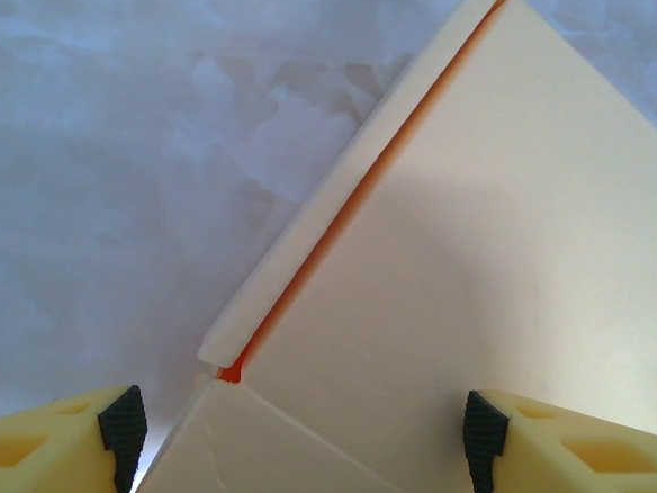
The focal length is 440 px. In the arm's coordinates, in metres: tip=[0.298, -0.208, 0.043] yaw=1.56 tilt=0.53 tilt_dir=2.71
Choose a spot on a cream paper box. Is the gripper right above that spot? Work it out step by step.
Cream paper box: pixel (453, 257)
Going straight down, the gripper lands at: (303, 410)
Gap right in the picture ≈ 0.031 m
Gap up in the picture ≈ 0.032 m
Picture right, in the arm's axes = (cos(yaw), sin(yaw)) = (cos(1.56), sin(1.56)) = (0.011, 1.000)
Picture up, in the arm's axes = (-sin(yaw), cos(yaw)) = (-1.000, 0.011)
Move = gap right × picture right + gap up × picture up = 0.031 × (0.011, 1.000) + 0.032 × (-1.000, 0.011) = (-0.032, 0.031) m
Goal = tip + move = (0.298, -0.208) + (-0.032, 0.031) = (0.266, -0.177) m
Length of the move = √((-0.032)² + 0.031²) = 0.045 m
Lined up (within 0.02 m)? 0.045 ≥ 0.02, so no
